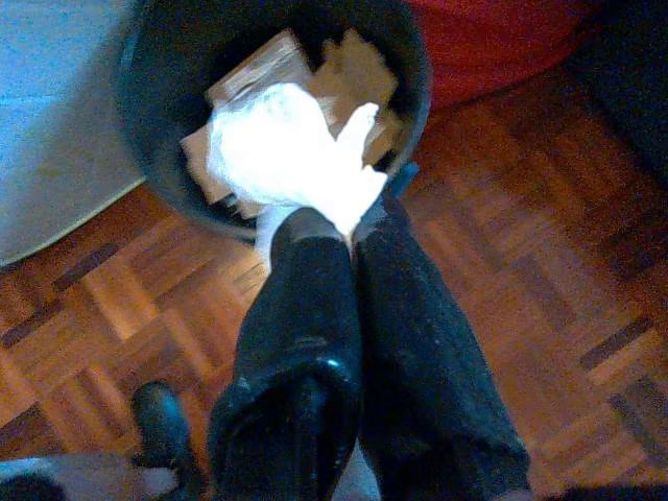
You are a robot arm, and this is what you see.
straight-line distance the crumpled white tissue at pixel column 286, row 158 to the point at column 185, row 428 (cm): 63
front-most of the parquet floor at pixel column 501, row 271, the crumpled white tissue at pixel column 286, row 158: crumpled white tissue
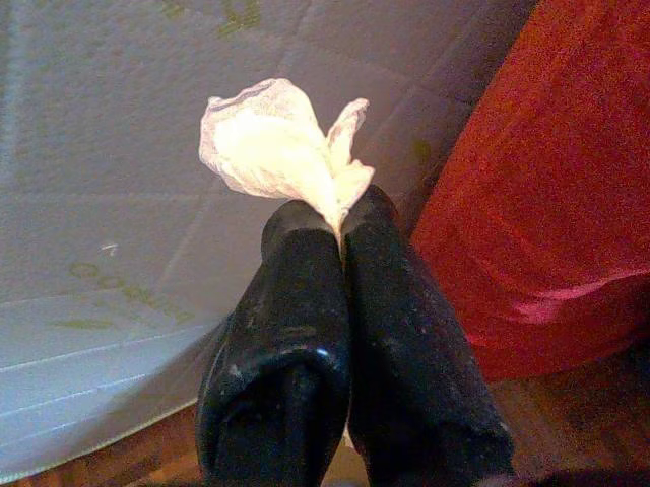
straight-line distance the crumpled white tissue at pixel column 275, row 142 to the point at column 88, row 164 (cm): 11
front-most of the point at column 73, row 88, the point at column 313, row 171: point at column 313, row 171
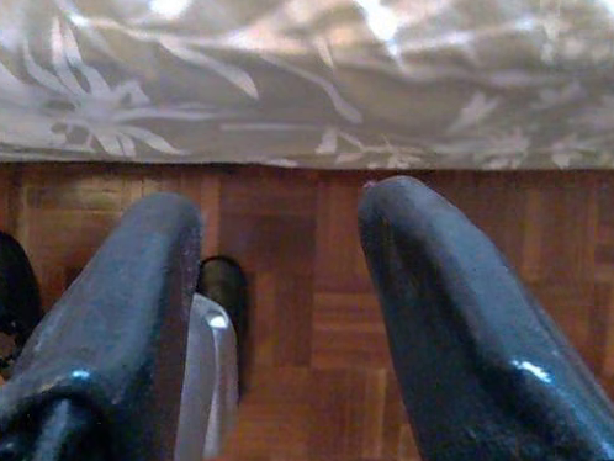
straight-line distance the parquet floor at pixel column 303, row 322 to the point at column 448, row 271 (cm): 64
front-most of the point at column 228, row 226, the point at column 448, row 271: point at column 448, row 271
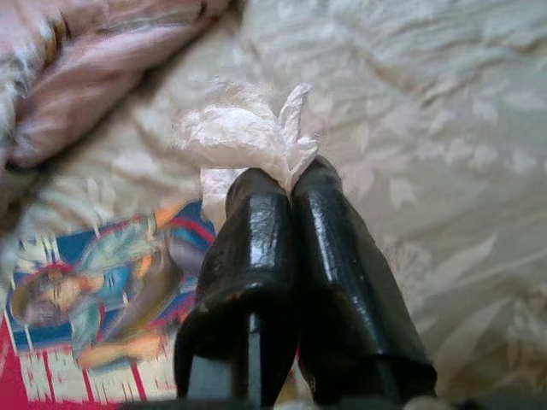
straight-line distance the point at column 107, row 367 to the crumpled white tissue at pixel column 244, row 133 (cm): 14
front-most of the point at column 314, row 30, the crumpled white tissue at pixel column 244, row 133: crumpled white tissue at pixel column 244, row 133
